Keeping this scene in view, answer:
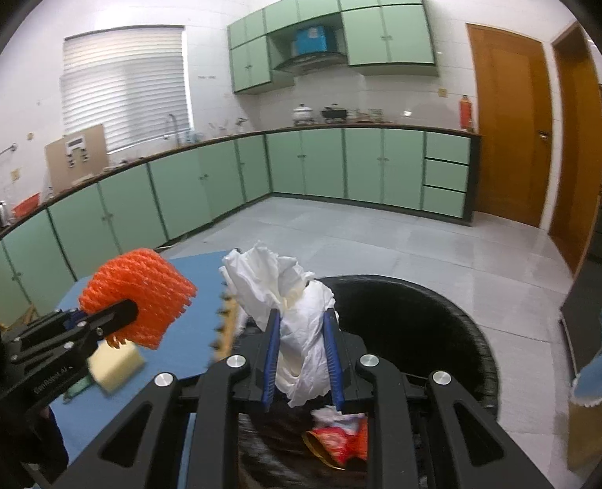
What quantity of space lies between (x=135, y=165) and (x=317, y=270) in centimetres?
153.5

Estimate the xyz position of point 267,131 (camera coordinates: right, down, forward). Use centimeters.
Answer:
(-37.6, -125.1, 244.4)

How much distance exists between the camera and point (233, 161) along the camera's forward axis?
222.6 cm

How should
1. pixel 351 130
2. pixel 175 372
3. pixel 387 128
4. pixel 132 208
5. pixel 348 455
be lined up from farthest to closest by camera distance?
pixel 351 130 → pixel 387 128 → pixel 132 208 → pixel 348 455 → pixel 175 372

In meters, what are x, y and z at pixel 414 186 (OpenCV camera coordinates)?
(0.958, -0.497, 1.843)

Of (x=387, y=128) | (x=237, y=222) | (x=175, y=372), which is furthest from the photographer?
(x=237, y=222)

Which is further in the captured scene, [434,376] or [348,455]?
[348,455]

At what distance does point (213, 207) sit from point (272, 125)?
157.0cm

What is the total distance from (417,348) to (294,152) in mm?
2351

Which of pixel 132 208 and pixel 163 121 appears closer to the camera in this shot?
pixel 132 208

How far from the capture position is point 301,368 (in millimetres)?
108

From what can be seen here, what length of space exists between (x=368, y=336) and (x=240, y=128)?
9.932ft

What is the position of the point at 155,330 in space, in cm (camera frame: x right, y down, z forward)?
(-10.8, 6.2, 14.6)

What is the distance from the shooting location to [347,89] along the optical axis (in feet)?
7.294

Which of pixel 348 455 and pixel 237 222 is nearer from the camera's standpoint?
pixel 348 455

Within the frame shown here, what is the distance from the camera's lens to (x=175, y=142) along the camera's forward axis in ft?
6.610

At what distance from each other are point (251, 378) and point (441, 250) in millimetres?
1646

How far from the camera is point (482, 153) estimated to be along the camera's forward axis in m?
1.726

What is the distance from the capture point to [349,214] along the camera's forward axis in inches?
82.01

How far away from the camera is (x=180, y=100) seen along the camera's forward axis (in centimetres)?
200.8

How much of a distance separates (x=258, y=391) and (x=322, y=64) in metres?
2.816

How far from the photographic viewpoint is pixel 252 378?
7.1 centimetres

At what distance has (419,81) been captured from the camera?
1.766 meters
